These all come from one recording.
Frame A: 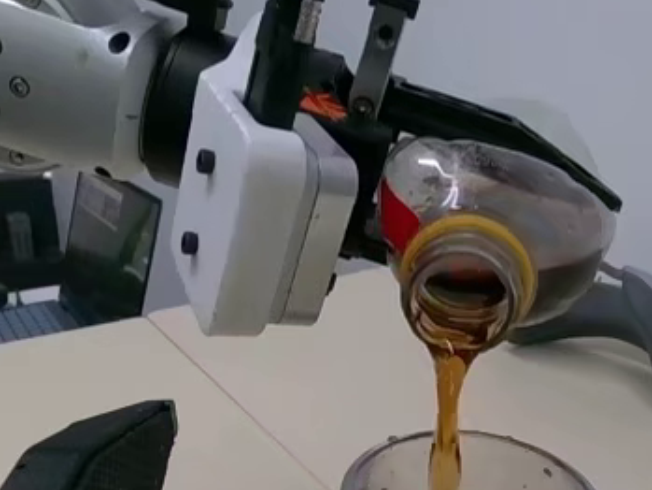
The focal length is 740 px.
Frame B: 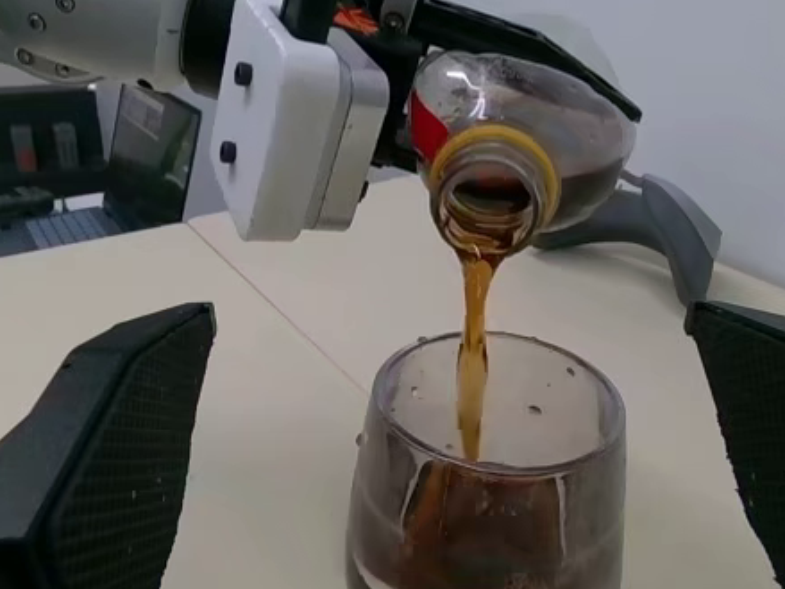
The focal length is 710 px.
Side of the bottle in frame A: right.
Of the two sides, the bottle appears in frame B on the right.
